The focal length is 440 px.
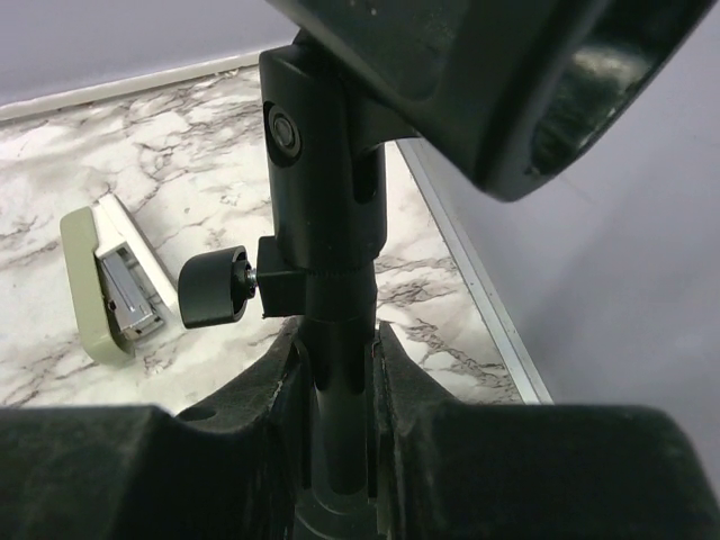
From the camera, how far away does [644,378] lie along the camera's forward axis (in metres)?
0.187

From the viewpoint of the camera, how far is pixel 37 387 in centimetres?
24.9

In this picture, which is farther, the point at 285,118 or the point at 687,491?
the point at 285,118

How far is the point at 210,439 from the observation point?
0.042 metres

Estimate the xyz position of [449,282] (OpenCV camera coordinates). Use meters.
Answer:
(0.054, 0.006, 0.276)

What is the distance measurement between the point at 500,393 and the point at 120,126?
341 mm

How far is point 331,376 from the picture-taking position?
12.0 centimetres

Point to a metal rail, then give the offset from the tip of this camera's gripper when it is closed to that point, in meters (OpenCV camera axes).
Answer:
(473, 258), offset (0.077, -0.029, 0.138)

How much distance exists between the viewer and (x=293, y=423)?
84 millimetres

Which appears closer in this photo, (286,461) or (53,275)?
(286,461)

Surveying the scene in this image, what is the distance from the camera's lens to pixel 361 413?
133 millimetres

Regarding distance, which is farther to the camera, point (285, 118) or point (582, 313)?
point (582, 313)

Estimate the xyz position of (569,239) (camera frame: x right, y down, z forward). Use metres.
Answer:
(0.100, -0.017, 0.213)

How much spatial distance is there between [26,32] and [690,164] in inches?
17.04

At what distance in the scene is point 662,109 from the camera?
0.145 m

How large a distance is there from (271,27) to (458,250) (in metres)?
0.263

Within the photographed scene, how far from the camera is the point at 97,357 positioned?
23.7 centimetres

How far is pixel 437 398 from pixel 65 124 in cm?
39.5
